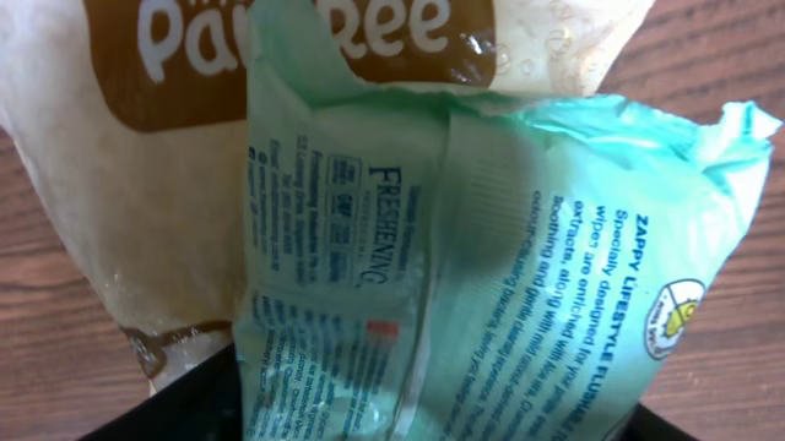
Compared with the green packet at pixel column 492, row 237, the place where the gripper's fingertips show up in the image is lower.
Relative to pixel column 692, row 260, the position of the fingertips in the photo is lower.
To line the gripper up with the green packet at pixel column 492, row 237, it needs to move 0.016 m to the right.
